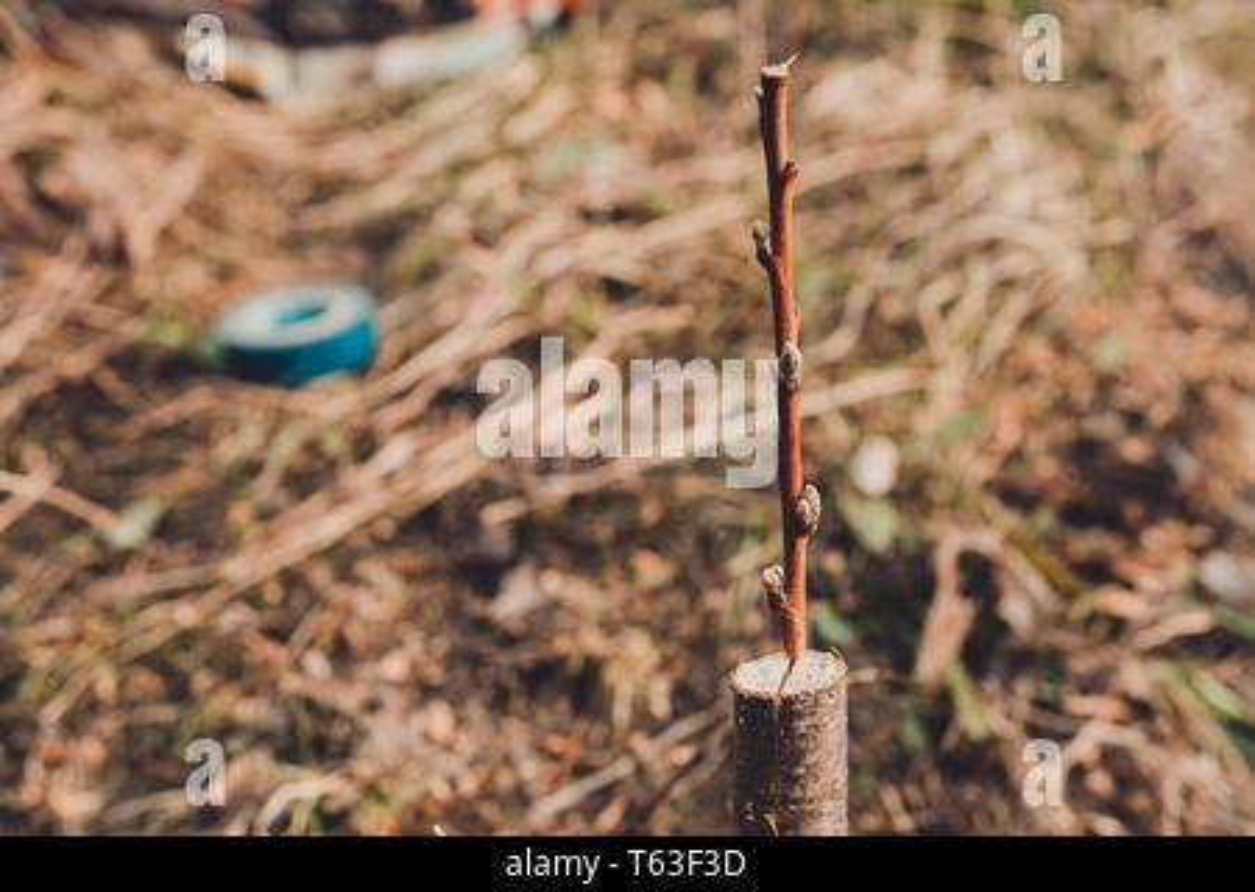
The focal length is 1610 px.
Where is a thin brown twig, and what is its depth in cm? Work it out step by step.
Position in the image: (787, 360)
Edge pixels: (771, 65), (793, 662)
Size in the image = √((793 − 771)² + (662 − 65)²) = 597 px
Real size ≈ 12.5 cm
Distance = focal length × real size / size in the image = 1610 × 12.5 / 597 = 33.7 cm
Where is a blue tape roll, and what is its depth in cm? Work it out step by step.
Position in the image: (297, 333)
Edge pixels: (218, 347), (372, 319)
Size in the image = √((372 − 218)² + (347 − 319)²) = 157 px
Real size ≈ 6.0 cm
Distance = focal length × real size / size in the image = 1610 × 6.0 / 157 = 61.5 cm
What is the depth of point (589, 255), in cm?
65.0
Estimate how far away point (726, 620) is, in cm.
51.5
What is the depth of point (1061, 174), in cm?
67.4
